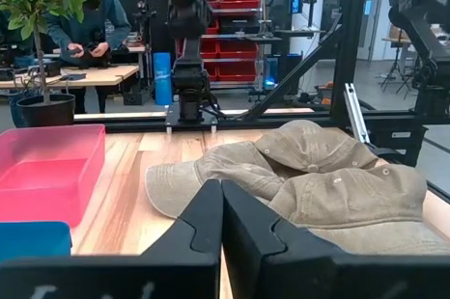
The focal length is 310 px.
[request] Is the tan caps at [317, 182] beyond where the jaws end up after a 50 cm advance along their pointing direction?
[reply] no
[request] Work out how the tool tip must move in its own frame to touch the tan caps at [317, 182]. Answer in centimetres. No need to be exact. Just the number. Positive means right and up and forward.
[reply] (+15, -13, +27)
